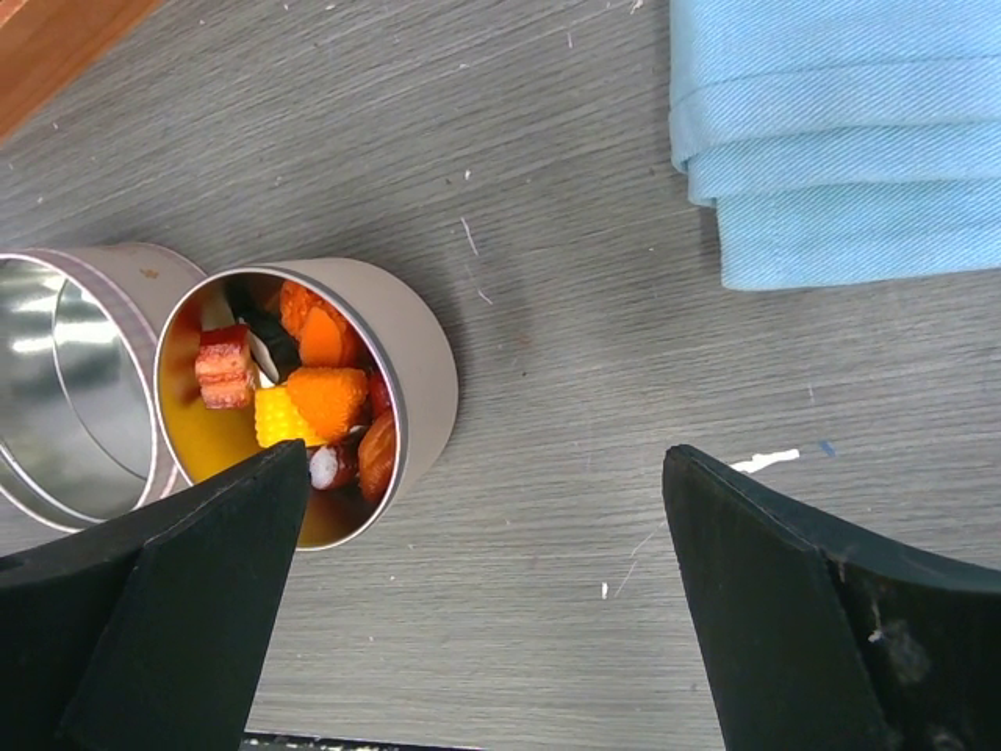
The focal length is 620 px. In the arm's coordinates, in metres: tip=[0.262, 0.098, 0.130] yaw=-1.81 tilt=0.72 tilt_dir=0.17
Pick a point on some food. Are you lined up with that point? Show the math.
Food: pixel (224, 368)
Spot straight below the gripper: (578, 367)
Offset right in the picture ≈ -0.137 m
Offset up in the picture ≈ 0.002 m
Picture right, in the arm's axes = (cos(yaw), sin(yaw)) = (cos(-1.81), sin(-1.81)) = (-0.237, -0.972)
Picture up, in the arm's axes = (-sin(yaw), cos(yaw)) = (0.972, -0.237)
Move = offset right · picture right + offset up · picture up = -0.137 · (-0.237, -0.972) + 0.002 · (0.972, -0.237) = (0.034, 0.133) m
New position = tip + move = (0.262, 0.098) + (0.034, 0.133) = (0.296, 0.231) m
Length of the move = √(0.034² + 0.133²) = 0.137 m
Lined up (within 0.02 m)? 0.137 ≥ 0.02, so no
